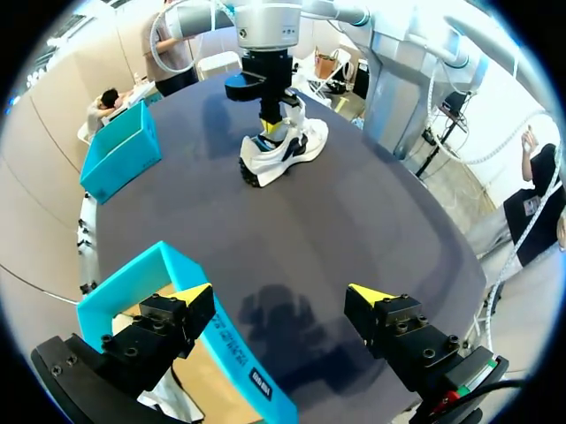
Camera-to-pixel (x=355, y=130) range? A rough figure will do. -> 57 cm.
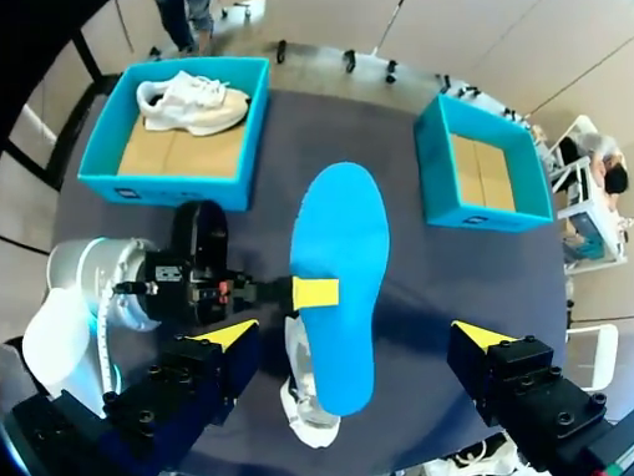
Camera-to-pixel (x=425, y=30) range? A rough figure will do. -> 125 cm.
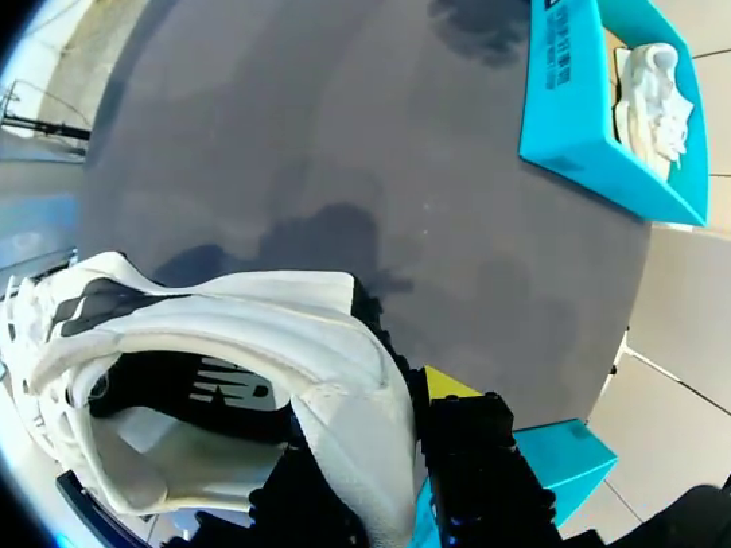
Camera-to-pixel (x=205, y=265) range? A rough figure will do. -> 30 cm.
